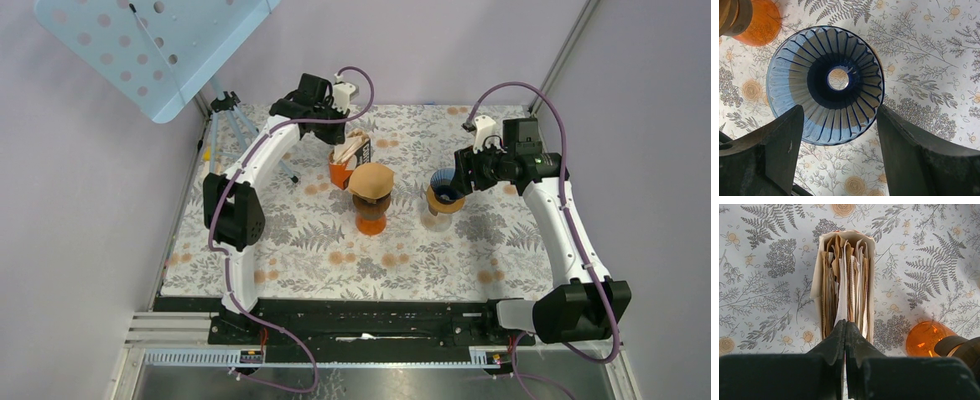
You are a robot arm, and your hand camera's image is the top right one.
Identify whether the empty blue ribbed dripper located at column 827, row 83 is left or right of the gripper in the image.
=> left
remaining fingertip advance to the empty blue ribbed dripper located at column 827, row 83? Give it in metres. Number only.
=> 0.066
